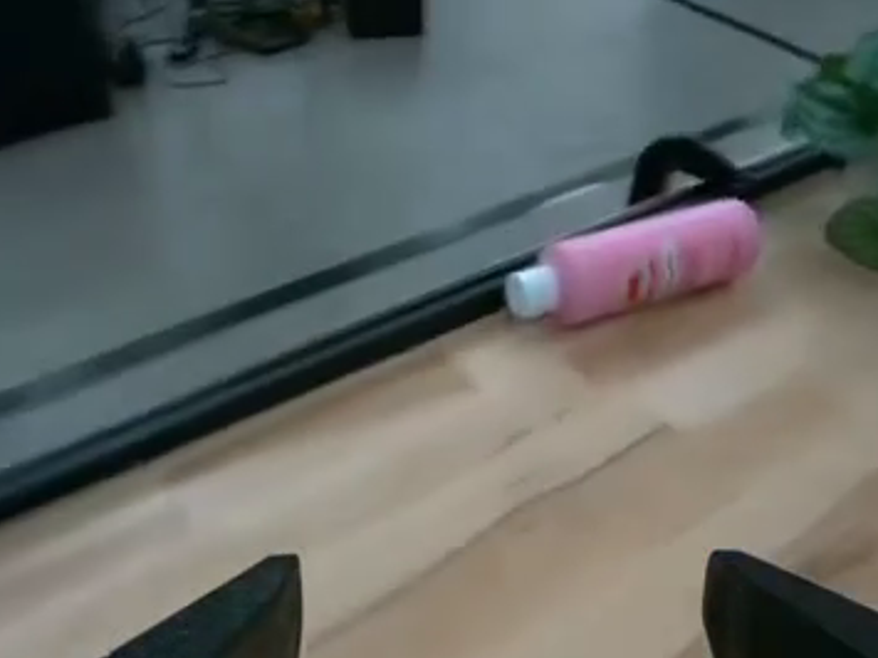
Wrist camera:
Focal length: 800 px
Does the pink paint bottle at (664, 256) appear on the left or right relative to the tool tip?
=> Right
Check whether the white cap at (532, 285) sits less than 300 millimeters away from the jaw tips.
=> No
Question for the scene: gripper goes 200 millimeters ahead in its facing direction — is the pink paint bottle at (664, 256) still beyond it?
=> Yes
